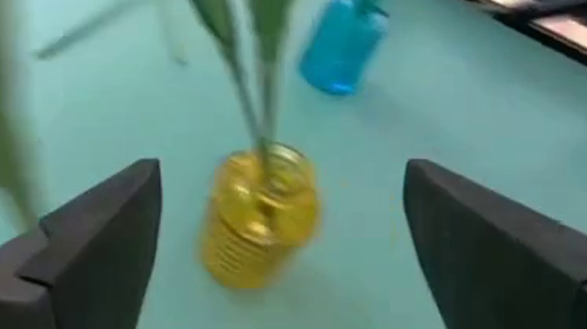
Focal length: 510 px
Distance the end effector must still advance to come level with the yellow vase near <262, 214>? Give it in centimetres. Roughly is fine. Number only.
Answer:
17
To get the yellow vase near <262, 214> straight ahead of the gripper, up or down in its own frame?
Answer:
down
